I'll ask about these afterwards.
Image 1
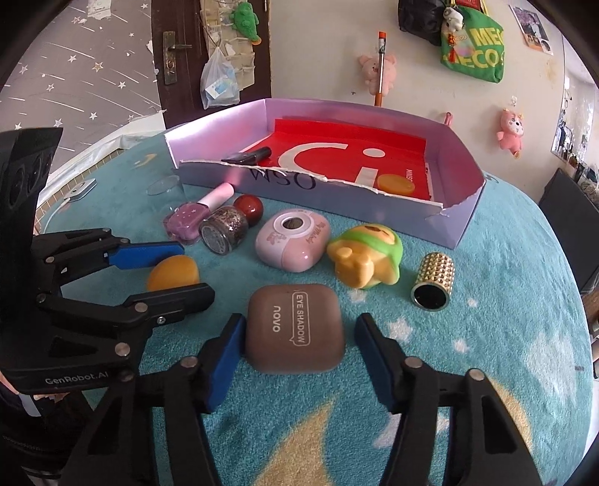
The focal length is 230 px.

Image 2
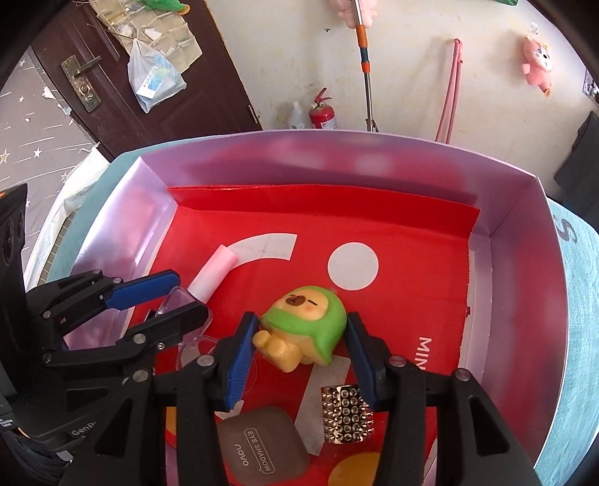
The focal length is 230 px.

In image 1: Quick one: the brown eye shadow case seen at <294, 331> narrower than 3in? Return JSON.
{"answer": true}
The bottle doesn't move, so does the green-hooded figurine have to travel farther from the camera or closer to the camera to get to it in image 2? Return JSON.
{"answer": "farther"}
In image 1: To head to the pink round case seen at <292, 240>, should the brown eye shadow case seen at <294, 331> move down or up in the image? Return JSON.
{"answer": "up"}
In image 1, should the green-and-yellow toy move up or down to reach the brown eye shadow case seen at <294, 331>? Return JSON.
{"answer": "down"}
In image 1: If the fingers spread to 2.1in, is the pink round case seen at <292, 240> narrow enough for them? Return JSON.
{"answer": true}
